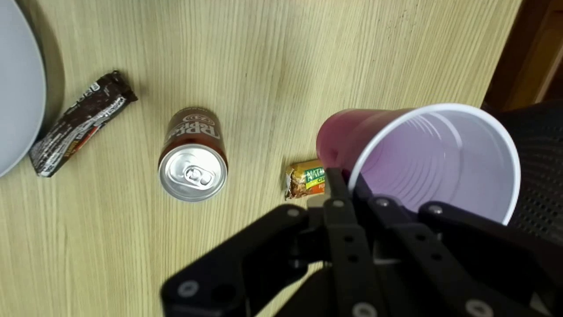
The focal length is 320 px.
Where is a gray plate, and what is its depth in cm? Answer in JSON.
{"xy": [18, 88], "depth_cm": 30.1}
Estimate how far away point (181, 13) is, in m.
0.309
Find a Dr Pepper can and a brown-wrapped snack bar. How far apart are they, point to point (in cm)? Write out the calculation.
Dr Pepper can: pixel (194, 154), depth: about 26.1 cm
Brown-wrapped snack bar: pixel (83, 125), depth: about 32.0 cm
Gap in the image plane: about 12.9 cm
Depth gap = 32.0 - 26.1 = 5.9 cm
Straight-line distance = sqrt(gap in the image plane^2 + depth gap^2) = sqrt(12.9^2 + 5.9^2) = 14.2 cm
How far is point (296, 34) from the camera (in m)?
0.339
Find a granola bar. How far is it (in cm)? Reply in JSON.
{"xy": [305, 178], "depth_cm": 39.5}
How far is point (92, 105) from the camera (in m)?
0.318
